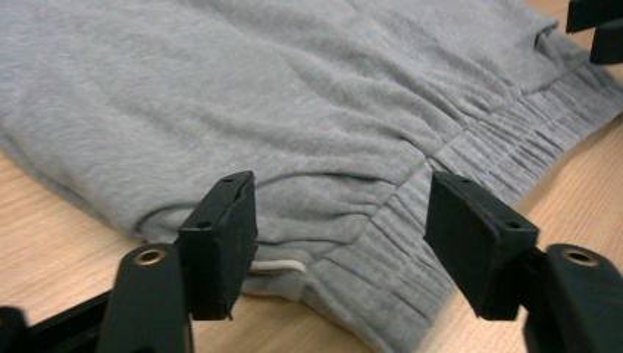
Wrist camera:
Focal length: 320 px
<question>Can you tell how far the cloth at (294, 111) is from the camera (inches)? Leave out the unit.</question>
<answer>7.0</answer>
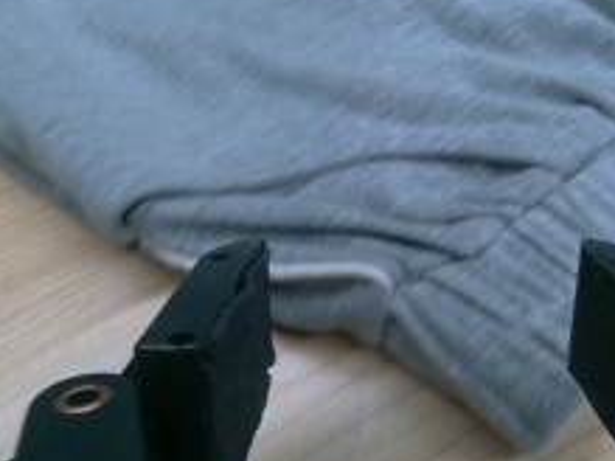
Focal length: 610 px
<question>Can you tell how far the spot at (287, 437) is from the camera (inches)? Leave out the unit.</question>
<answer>4.9</answer>
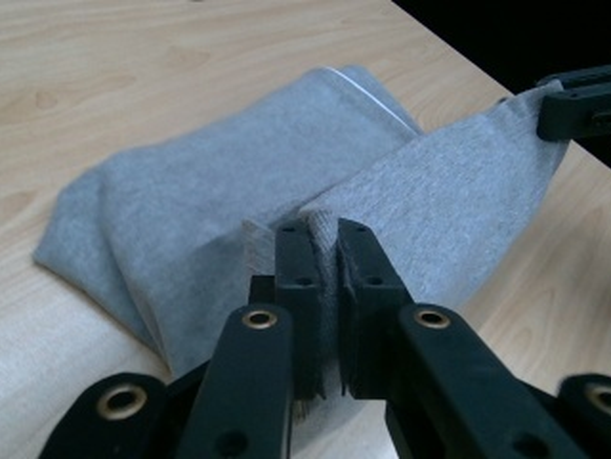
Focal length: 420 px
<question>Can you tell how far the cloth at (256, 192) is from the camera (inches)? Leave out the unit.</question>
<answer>8.0</answer>
